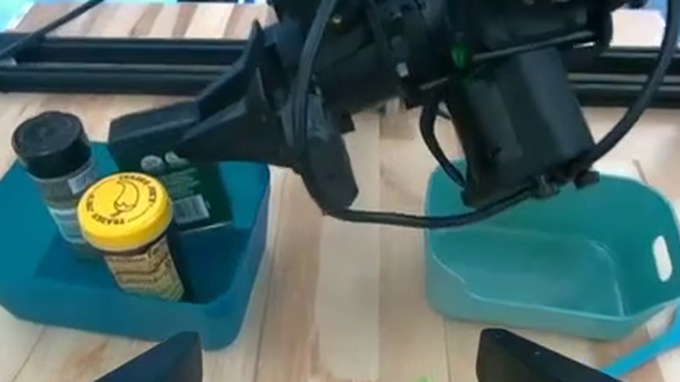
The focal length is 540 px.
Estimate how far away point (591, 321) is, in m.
0.320
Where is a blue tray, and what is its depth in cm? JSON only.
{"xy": [12, 257], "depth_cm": 37.6}
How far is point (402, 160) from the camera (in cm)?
46.2
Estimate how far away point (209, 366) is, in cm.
34.7
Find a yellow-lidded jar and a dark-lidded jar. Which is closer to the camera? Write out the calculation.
Yellow-lidded jar: pixel (125, 204), depth ≈ 28.6 cm
Dark-lidded jar: pixel (50, 140), depth ≈ 32.9 cm
Comparison: 28.6 < 32.9
Closer: yellow-lidded jar
